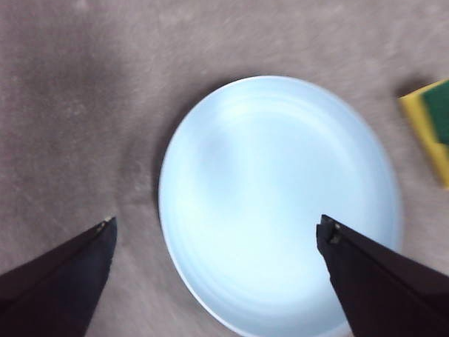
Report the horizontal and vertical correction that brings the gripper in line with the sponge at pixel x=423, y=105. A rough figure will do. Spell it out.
twenty-one centimetres right, then zero centimetres up
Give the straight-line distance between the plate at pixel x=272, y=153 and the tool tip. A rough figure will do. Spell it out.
seventeen centimetres
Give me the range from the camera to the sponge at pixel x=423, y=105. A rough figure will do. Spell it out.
thirty-four centimetres
